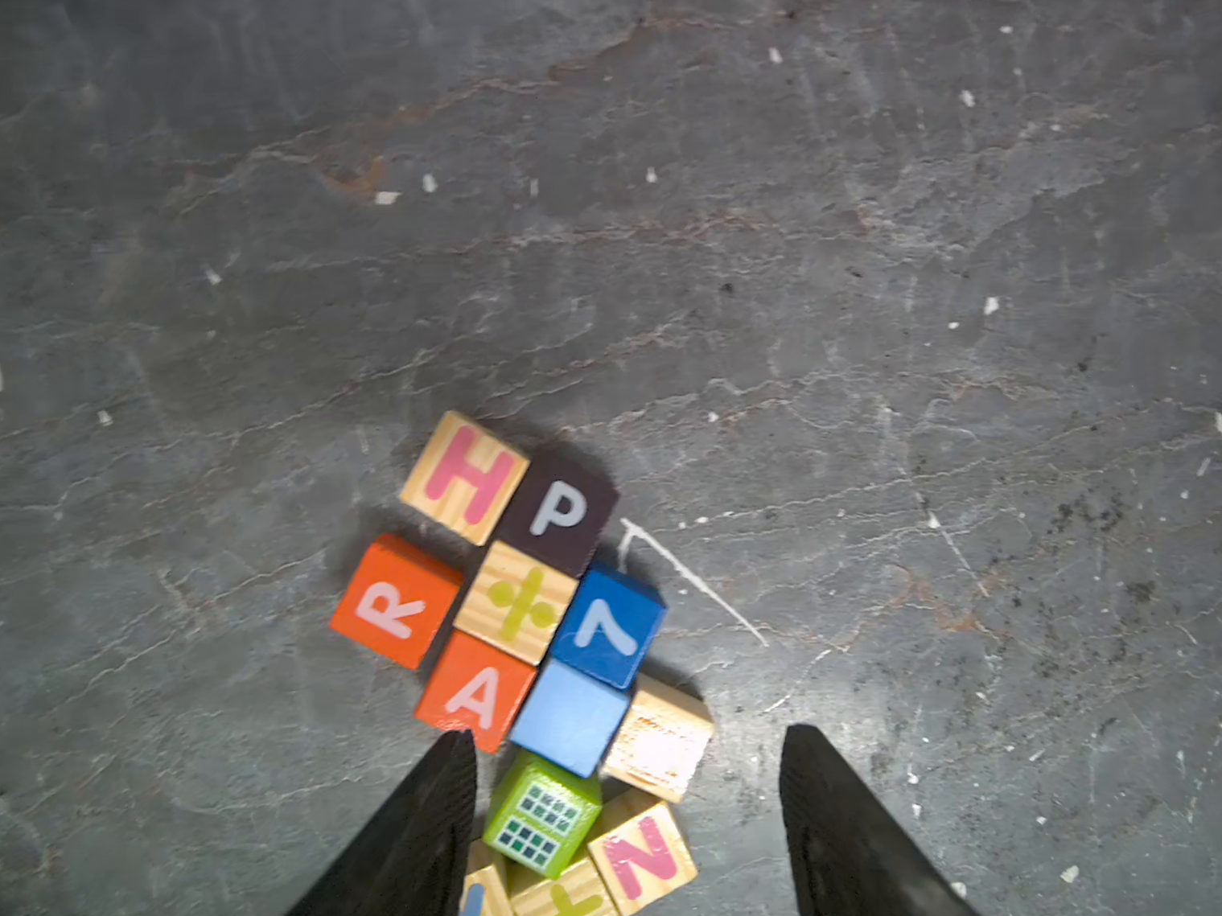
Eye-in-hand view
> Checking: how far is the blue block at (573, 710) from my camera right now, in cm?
17.8
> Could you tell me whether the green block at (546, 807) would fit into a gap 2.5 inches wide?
yes
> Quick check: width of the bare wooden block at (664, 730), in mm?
30
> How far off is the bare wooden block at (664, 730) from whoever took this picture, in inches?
7.2
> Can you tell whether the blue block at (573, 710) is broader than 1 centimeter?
yes
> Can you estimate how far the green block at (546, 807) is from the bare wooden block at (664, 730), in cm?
4.4
